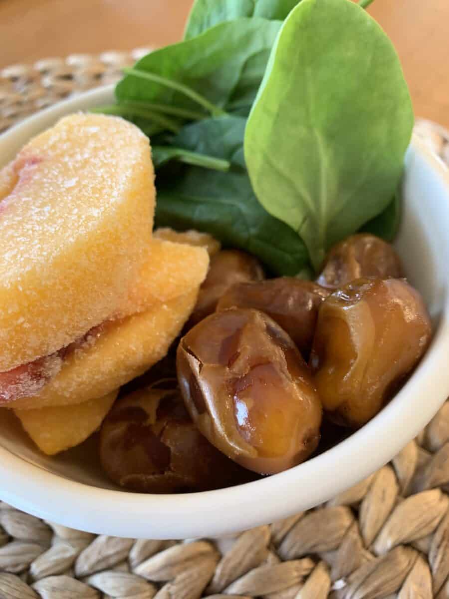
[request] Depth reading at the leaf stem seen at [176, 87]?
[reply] 25.2 centimetres.
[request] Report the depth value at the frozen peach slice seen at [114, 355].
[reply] 20.0 centimetres.
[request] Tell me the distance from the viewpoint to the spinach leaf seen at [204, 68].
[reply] 25.2 centimetres.
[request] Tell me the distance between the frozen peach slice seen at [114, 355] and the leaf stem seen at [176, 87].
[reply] 9.0 centimetres.
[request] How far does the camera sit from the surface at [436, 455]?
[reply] 21.9 centimetres.
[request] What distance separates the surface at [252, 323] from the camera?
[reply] 19.5 centimetres.
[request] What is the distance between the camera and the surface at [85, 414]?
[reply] 20.9 centimetres.
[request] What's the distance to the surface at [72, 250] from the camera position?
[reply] 18.7 centimetres.
